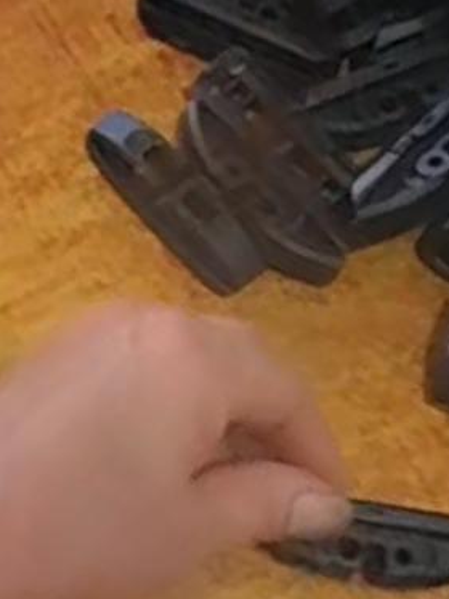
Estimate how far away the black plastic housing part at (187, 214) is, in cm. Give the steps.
Edges: (100, 118), (250, 282)
Physical size ≈ 7.2 cm
Size in pixels = √((250 - 100)² + (282 - 118)²) = 222 px
Focal length ≈ 1260 px
Depth = focal length · physical size / size in pixels = 1260 · 7.2 / 222 = 40.9 cm
